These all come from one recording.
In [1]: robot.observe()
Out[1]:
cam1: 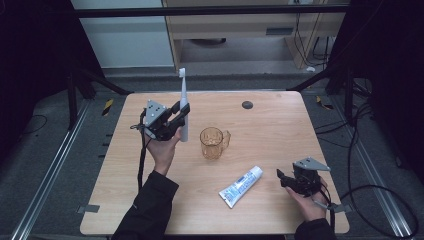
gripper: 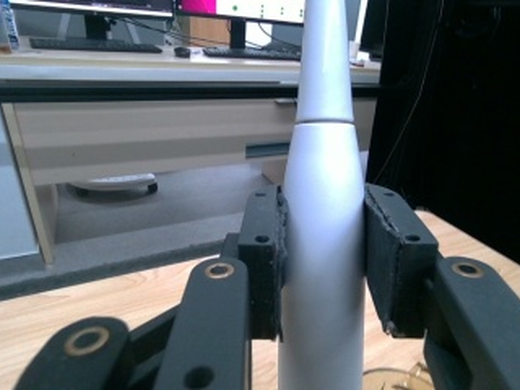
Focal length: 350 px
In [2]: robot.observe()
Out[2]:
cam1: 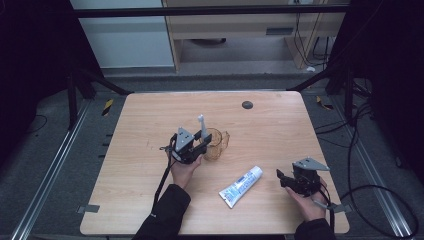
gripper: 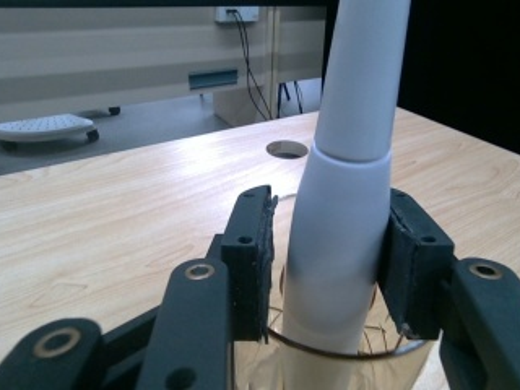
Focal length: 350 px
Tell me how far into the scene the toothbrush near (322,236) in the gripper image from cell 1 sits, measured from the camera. The camera is 3.7 inches from the toothbrush near (322,236) in the gripper image from cell 1.
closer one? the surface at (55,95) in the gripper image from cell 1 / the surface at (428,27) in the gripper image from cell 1 The closer one is the surface at (55,95) in the gripper image from cell 1.
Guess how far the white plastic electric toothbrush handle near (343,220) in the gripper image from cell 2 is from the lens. 3.3 inches.
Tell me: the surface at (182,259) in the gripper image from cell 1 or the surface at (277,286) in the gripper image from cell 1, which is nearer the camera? The surface at (277,286) in the gripper image from cell 1 is closest.
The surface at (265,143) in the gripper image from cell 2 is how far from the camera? About 16.7 inches from the camera.
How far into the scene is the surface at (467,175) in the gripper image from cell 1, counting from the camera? 51.8 inches from the camera.
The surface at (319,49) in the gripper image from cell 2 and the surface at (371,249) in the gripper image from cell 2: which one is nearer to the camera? The surface at (371,249) in the gripper image from cell 2, I think.
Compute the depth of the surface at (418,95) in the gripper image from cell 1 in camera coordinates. Roughly 50.7 inches.
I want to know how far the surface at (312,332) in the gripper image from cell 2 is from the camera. The camera is 3.8 inches from the surface at (312,332) in the gripper image from cell 2.
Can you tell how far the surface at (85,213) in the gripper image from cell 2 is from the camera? Maybe 11.9 inches.
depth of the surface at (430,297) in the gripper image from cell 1 Maybe 2.9 inches.
